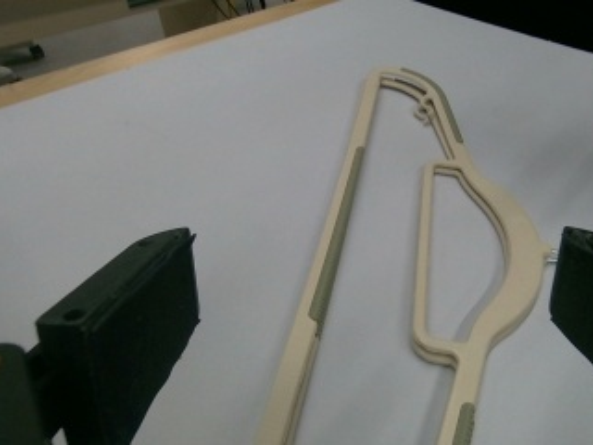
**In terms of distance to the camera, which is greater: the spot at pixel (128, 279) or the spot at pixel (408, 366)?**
the spot at pixel (408, 366)

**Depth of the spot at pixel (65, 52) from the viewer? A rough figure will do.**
186 cm

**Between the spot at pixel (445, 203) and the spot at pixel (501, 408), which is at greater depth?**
the spot at pixel (445, 203)

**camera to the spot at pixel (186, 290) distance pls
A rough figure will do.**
9 cm

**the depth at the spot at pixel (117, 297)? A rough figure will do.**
7 cm

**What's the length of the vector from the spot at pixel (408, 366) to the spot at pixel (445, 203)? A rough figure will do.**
12 cm

